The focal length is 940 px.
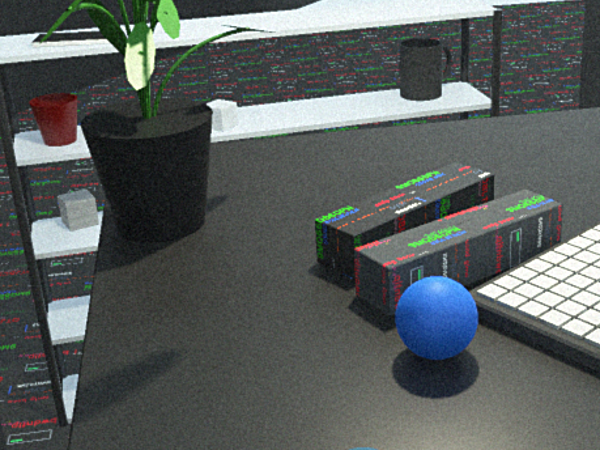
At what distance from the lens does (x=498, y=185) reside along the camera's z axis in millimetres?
925

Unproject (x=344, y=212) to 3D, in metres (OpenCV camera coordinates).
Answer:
(0.037, -0.010, 0.787)

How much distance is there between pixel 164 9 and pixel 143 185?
15.2 cm

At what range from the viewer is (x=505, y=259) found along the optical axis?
757mm

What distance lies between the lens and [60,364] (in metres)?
1.950

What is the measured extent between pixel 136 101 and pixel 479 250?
35.8 centimetres

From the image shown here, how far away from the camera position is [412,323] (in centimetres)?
62.4

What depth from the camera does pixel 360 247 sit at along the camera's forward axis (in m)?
0.723

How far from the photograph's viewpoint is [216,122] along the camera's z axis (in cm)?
169.4

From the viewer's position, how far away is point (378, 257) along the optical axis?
2.318ft

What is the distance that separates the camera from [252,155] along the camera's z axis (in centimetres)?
104.3

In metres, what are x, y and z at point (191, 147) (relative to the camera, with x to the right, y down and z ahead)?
(-0.093, -0.067, 0.817)

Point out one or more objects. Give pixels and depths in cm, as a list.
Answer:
- box (458,247): 72.2 cm
